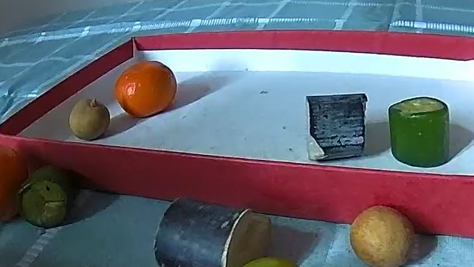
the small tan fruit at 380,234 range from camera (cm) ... 17
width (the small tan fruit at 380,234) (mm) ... 25
